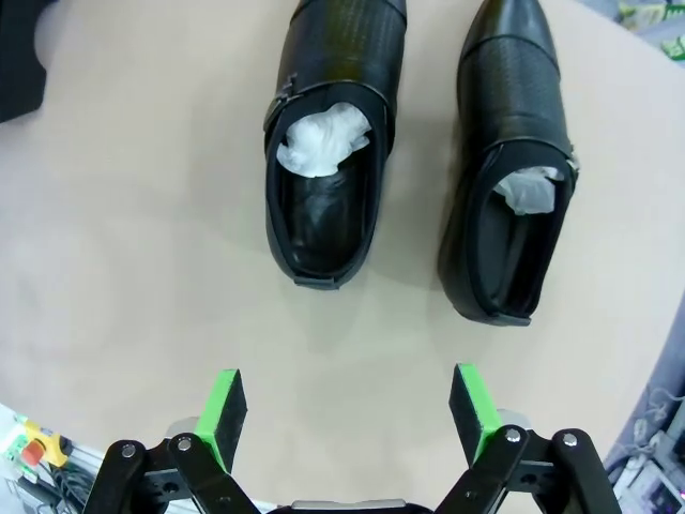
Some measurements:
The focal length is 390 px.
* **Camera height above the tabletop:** 31 cm
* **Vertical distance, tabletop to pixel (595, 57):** 0 cm
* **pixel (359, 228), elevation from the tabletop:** 7 cm
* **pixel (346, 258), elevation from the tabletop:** 8 cm
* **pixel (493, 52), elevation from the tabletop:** 4 cm
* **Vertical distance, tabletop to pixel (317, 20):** 5 cm
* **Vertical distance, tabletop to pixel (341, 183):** 6 cm
